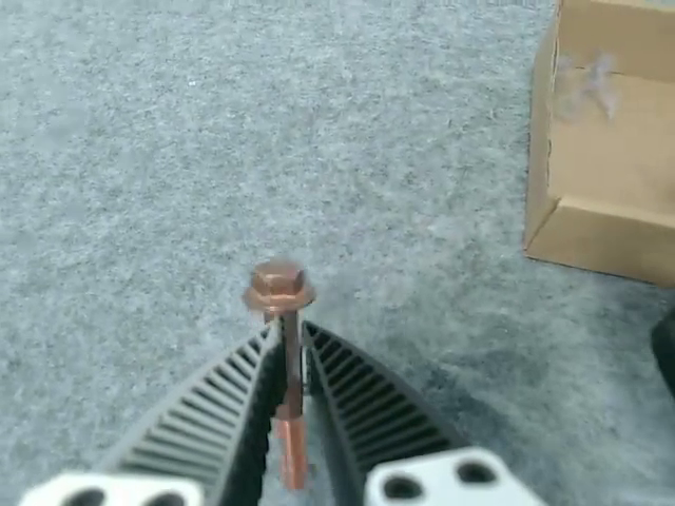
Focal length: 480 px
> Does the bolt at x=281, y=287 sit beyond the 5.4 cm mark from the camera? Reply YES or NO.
YES
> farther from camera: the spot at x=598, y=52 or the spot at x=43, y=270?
spot at x=598, y=52
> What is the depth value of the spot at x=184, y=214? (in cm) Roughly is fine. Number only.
22
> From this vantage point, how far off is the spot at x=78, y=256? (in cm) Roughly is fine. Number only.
21
